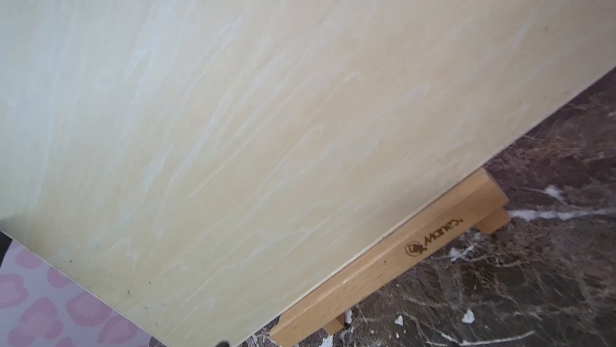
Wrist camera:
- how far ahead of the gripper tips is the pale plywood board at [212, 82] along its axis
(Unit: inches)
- about 4.1 in
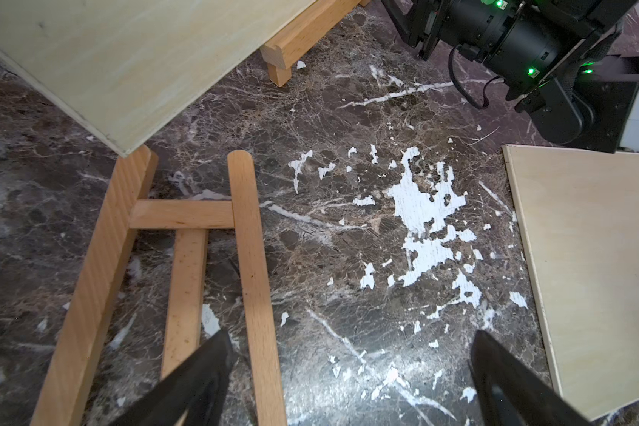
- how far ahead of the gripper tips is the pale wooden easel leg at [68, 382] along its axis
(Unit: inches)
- about 0.9 in
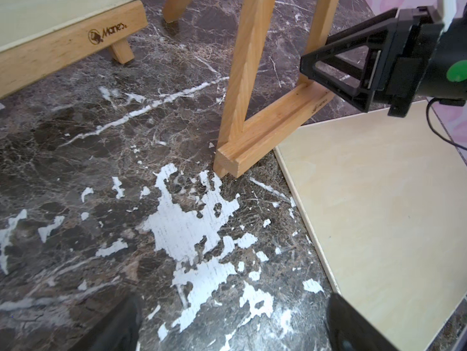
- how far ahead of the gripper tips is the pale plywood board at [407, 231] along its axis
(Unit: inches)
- about 7.4 in
